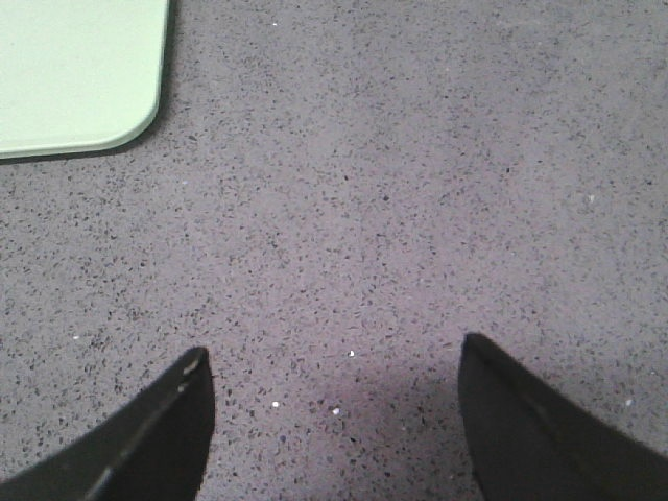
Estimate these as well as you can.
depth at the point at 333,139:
12.3 in
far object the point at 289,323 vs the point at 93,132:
the point at 93,132
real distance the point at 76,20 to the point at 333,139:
8.5 in
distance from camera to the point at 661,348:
9.6 in
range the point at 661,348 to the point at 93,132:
13.0 in
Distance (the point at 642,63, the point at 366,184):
8.0 in
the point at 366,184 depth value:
11.6 in
